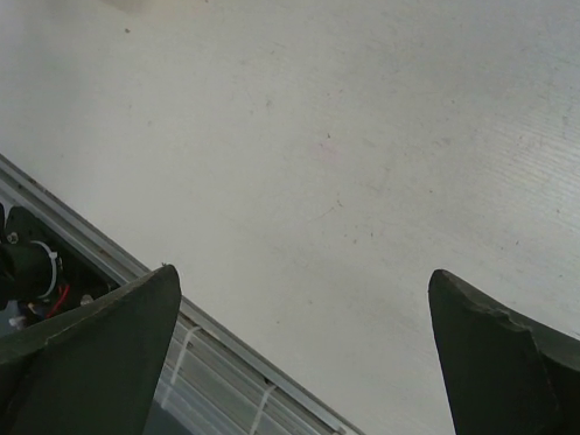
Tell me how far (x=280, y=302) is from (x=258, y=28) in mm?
246

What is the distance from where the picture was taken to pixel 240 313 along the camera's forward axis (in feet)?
1.39

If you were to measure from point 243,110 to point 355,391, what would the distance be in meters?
0.26

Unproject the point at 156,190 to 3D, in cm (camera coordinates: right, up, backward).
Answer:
(-13.5, 2.7, -47.7)

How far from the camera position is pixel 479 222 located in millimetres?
320

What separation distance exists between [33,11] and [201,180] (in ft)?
1.11

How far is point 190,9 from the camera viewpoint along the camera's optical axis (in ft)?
1.49

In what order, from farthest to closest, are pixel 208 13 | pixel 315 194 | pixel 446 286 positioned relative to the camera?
pixel 208 13, pixel 315 194, pixel 446 286

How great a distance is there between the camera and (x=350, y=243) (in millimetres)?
370

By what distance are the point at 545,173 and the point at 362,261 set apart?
0.487 ft

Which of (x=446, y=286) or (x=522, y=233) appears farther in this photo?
(x=522, y=233)

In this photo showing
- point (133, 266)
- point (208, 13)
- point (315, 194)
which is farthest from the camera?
point (133, 266)

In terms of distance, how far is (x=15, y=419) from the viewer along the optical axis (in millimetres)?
74

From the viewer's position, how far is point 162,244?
1.553 ft

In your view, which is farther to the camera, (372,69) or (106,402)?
(372,69)

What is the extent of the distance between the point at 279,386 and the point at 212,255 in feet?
0.44

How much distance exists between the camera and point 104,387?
0.10m

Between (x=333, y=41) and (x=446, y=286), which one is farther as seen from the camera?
(x=333, y=41)

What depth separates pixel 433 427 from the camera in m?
0.34

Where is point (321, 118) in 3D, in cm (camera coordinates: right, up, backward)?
(2.7, 8.3, -38.4)

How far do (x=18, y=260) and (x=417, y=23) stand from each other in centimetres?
45.7

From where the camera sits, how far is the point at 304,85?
392 mm

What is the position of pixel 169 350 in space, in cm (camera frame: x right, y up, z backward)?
(-12.1, -13.5, -47.0)
